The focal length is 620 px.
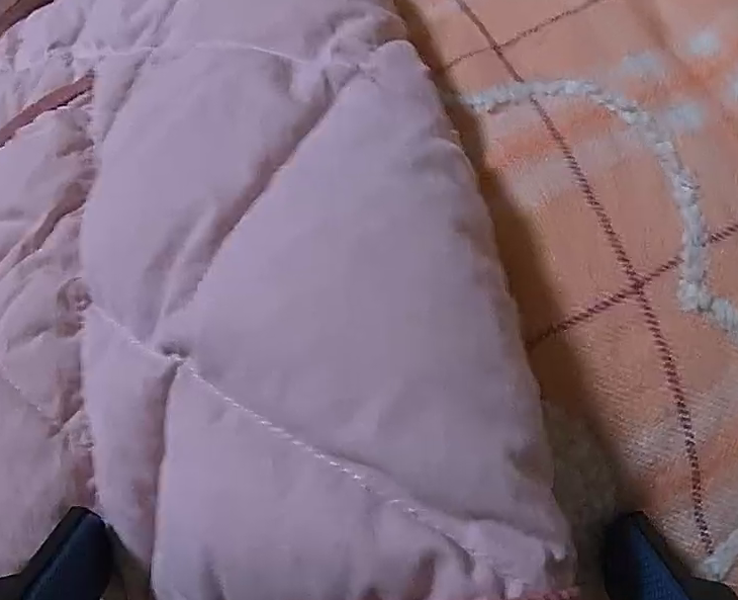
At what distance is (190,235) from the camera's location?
0.12m

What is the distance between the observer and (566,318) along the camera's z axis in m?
0.12

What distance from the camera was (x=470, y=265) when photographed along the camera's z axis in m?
0.10

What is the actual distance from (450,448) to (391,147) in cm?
5.9

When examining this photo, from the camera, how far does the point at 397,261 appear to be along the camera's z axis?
0.10m

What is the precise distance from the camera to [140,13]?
0.20m

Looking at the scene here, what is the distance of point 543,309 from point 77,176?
5.05 inches

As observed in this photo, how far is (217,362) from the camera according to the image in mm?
105

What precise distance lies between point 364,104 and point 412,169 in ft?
0.08

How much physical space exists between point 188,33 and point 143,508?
5.38 inches

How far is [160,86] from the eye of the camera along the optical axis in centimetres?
16.2

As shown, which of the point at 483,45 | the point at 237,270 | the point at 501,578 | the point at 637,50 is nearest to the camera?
the point at 501,578

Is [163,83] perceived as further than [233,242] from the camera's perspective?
Yes

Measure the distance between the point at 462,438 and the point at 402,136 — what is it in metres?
0.06

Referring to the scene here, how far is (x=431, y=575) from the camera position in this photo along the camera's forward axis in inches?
3.20

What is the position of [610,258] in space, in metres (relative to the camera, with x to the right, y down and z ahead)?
(0.049, -0.009, 0.120)

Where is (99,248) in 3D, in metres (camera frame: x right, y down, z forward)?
(-0.063, -0.013, 0.136)

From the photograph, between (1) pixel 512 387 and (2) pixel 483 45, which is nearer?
(1) pixel 512 387

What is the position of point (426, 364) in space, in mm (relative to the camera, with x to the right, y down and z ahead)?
(8, 9, 90)

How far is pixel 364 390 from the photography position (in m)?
0.09

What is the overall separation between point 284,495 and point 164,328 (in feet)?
0.14

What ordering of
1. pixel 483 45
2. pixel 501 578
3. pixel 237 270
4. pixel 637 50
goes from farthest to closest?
pixel 483 45, pixel 637 50, pixel 237 270, pixel 501 578

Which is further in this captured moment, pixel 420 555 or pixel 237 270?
pixel 237 270
